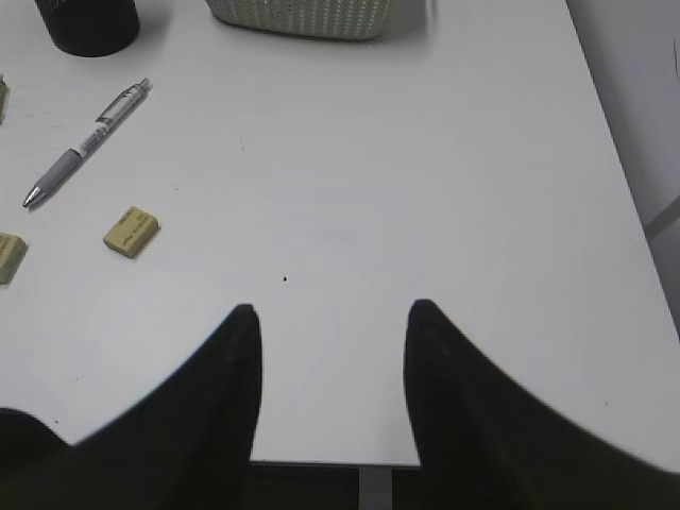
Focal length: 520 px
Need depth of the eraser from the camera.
35.1 cm
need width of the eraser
2.4 cm
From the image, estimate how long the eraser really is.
3.4 cm
